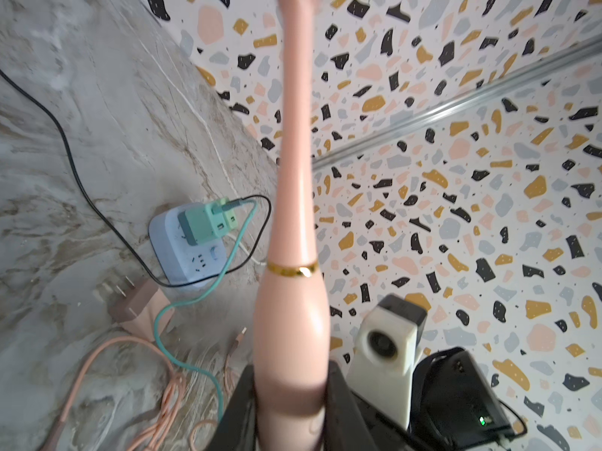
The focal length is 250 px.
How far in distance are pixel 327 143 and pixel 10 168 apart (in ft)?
2.508

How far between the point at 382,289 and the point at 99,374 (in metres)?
0.691

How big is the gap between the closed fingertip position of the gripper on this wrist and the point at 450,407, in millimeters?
201

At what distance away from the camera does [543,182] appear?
0.723 metres

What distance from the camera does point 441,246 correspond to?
2.446ft

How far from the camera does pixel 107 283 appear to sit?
225 mm

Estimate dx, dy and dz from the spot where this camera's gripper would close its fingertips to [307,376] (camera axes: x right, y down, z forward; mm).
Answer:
(8, -15, -26)

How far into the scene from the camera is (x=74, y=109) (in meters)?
0.241

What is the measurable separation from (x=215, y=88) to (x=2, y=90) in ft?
1.477

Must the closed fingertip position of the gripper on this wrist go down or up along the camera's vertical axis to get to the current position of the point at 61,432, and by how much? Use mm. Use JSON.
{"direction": "down", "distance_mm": 83}

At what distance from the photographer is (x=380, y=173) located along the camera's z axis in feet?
2.793

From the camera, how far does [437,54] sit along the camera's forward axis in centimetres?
65.7

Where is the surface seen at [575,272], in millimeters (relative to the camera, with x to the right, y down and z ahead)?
(660, 106, 655)

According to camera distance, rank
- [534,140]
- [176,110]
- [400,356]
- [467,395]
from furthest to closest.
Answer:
[534,140] → [176,110] → [467,395] → [400,356]

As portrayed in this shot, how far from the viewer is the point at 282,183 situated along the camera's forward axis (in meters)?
0.066

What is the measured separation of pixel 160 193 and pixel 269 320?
311mm

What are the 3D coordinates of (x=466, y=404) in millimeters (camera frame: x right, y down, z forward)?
(135, 137, 212)

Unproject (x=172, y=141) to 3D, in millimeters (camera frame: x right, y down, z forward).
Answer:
(-192, -116, 367)

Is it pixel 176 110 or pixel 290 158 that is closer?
pixel 290 158

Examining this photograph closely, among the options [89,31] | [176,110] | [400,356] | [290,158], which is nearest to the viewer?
[290,158]

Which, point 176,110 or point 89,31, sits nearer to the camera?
point 89,31

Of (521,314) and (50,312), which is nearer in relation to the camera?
(50,312)

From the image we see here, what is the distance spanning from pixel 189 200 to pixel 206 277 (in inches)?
4.73

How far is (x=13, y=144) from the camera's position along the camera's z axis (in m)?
0.187

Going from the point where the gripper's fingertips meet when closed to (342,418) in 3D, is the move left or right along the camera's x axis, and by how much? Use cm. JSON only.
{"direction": "right", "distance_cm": 1.7}

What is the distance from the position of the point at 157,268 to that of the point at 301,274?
0.275 metres

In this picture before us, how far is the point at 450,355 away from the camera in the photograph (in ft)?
0.785
